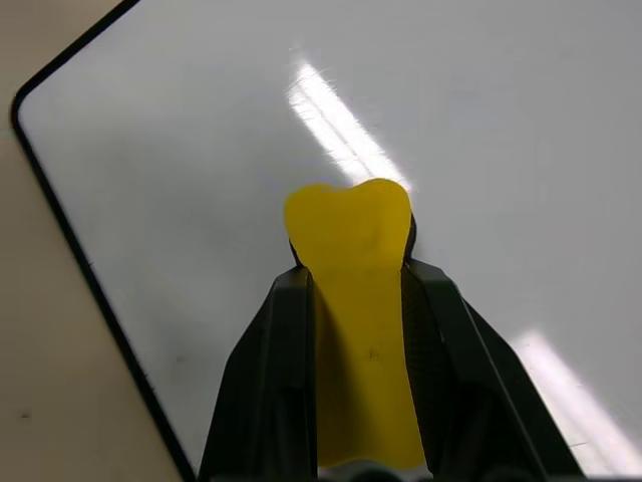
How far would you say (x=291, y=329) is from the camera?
0.226 feet

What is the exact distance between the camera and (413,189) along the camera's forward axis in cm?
11.3

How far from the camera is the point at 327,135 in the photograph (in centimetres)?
12.1

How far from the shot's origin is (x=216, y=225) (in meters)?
0.122

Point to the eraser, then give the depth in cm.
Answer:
(351, 251), 9.4 cm

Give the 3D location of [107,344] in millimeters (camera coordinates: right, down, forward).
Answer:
(-66, 32, 123)

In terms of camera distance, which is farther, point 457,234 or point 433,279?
point 457,234

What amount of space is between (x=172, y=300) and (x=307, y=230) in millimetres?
53

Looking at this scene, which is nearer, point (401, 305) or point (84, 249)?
point (401, 305)

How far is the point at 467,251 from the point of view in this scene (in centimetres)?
10.7

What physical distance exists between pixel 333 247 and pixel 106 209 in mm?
84

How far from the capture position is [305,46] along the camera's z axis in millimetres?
126

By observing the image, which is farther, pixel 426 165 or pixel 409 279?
pixel 426 165

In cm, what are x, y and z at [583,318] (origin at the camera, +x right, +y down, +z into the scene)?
(6.7, 1.9, 9.9)

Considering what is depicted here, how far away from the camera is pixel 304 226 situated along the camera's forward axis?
0.319 feet

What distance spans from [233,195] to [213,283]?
28 millimetres

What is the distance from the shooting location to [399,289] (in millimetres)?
91

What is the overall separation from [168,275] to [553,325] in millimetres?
109
